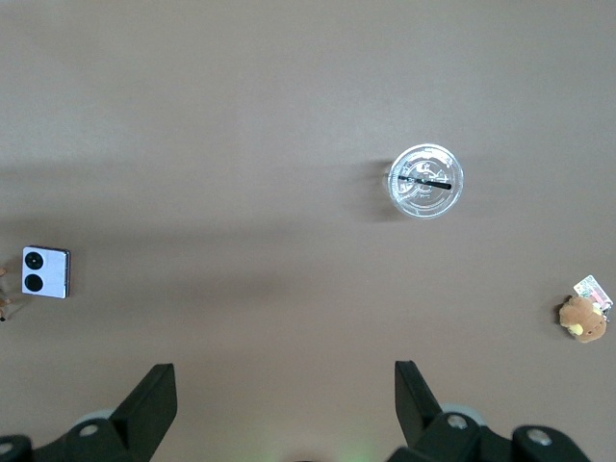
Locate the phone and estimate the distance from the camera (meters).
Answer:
[45, 272], 0.645 meters

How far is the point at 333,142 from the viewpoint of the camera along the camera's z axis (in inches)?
24.30

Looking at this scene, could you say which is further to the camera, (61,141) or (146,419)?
(61,141)

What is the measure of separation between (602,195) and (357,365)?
1.677 feet

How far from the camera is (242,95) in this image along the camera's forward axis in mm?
608

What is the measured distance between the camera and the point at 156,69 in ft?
1.98

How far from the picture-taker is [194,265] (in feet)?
2.16

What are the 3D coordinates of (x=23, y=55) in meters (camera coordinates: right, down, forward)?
(-0.469, -0.290, 0.605)

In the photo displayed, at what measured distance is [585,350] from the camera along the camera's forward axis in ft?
2.19

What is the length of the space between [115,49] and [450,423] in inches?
27.73

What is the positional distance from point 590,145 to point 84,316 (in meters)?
0.93

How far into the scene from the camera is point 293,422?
70.6 centimetres

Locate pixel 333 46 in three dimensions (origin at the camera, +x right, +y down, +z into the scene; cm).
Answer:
(3.7, -29.7, 59.2)

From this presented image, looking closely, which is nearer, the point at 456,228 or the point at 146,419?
the point at 146,419

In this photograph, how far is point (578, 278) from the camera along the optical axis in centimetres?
64.6

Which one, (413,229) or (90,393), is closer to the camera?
(413,229)

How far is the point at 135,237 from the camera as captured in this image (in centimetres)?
65.2

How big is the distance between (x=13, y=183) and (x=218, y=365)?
0.48 metres
